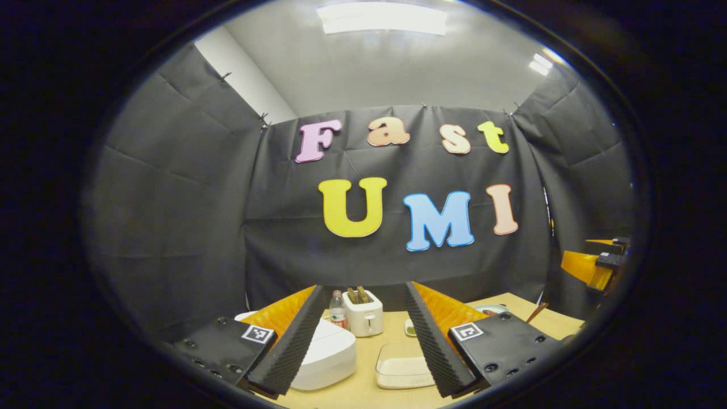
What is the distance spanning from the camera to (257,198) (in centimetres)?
101.5

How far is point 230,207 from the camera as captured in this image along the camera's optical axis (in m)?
0.871

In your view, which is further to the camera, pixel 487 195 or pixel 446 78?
pixel 446 78

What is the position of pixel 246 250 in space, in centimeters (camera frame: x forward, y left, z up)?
(93.0, 73.4, -31.1)

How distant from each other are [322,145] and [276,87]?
2100 mm

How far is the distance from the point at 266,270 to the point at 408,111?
1.427 metres

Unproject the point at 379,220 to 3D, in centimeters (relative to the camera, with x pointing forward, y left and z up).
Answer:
(86.8, -7.7, -7.8)

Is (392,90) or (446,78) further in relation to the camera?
(392,90)

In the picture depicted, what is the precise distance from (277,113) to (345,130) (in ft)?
6.130

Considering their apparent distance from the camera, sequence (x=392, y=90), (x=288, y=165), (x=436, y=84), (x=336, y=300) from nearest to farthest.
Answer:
(x=336, y=300)
(x=288, y=165)
(x=436, y=84)
(x=392, y=90)

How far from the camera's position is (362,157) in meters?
0.976

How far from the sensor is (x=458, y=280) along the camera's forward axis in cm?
73.2

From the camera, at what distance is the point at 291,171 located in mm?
1033

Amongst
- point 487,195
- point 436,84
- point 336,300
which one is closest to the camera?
point 336,300

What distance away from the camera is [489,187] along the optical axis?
0.796 m

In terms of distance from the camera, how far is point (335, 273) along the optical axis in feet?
2.757

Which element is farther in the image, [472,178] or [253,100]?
[253,100]

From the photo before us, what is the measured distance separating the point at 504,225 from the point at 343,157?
98.7 cm

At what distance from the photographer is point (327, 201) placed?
3.058ft

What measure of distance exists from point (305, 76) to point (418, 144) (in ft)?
7.047

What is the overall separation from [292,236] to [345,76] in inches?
92.50

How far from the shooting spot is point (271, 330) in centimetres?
6.6

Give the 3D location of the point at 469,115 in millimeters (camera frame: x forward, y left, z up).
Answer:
(928, -721, 700)
